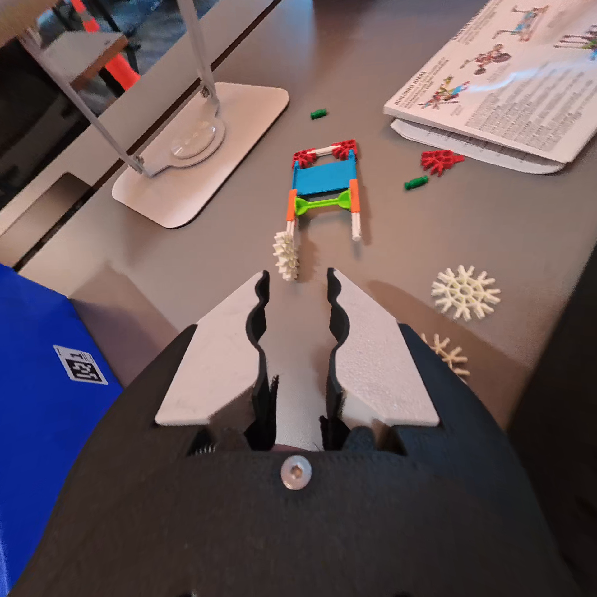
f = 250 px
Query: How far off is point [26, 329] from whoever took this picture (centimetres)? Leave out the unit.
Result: 18
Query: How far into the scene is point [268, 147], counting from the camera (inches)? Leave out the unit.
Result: 11
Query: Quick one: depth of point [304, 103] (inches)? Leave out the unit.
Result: 12
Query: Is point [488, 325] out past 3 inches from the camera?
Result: yes
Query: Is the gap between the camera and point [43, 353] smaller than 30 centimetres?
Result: yes
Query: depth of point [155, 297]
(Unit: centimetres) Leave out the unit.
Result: 24
